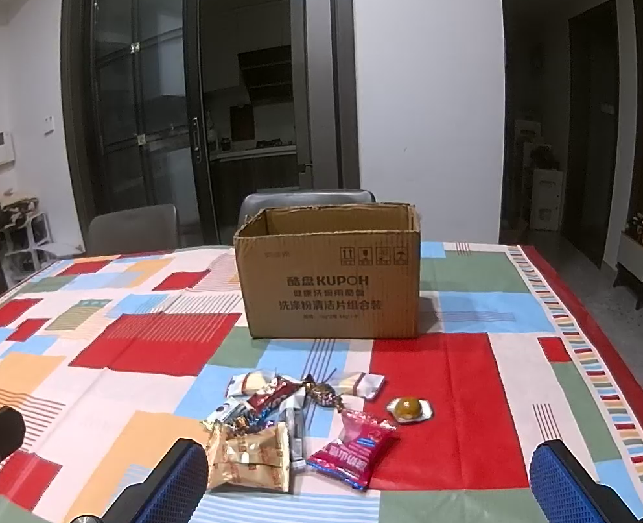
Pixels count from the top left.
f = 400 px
pixel (252, 142) camera distance (meters): 4.02
pixel (547, 122) z distance from camera (meters): 3.23
pixel (612, 228) camera depth (meters): 2.28
pixel (287, 204) depth (from camera) (meters): 1.03
Distance (pixel (333, 30), pixel (547, 122)) (meters): 2.75
far object pixel (333, 30) vs pixel (541, 247): pixel (541, 247)
distance pixel (612, 228) to pixel (579, 56) (meters): 1.55
